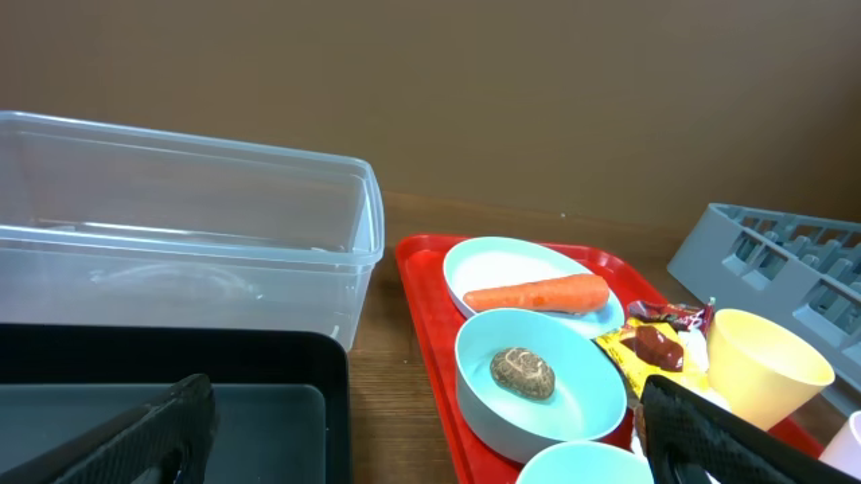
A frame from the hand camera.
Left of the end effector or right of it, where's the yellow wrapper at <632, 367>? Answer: Right
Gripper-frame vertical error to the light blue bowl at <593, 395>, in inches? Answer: Down: 6.5 in
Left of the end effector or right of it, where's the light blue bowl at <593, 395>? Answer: Right
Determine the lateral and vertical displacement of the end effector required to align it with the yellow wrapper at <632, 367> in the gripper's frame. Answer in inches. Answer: Right: 5.5 in; down: 5.4 in
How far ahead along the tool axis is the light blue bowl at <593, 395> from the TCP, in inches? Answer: 6.4 in
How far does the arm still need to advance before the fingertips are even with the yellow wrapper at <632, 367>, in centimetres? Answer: 16.1 cm
